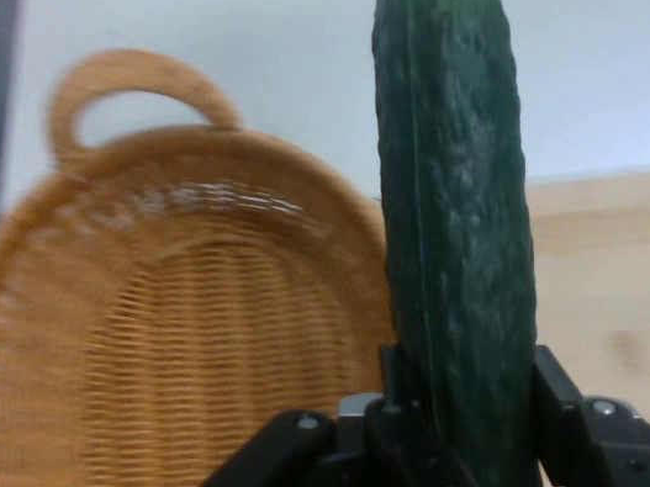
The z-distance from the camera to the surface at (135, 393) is 18 in.
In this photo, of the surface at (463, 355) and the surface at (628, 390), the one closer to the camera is the surface at (463, 355).
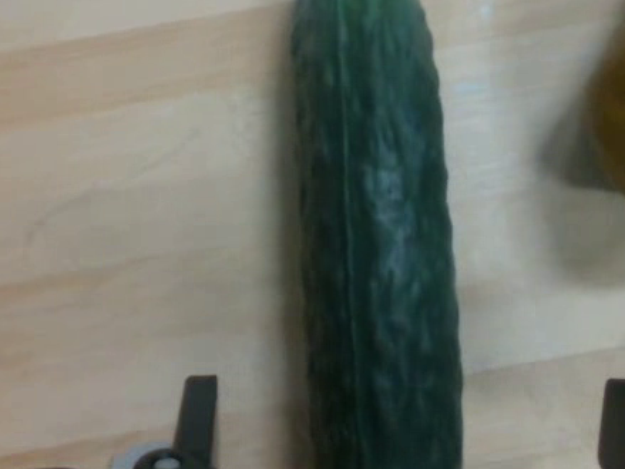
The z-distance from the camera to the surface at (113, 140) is 10 in.
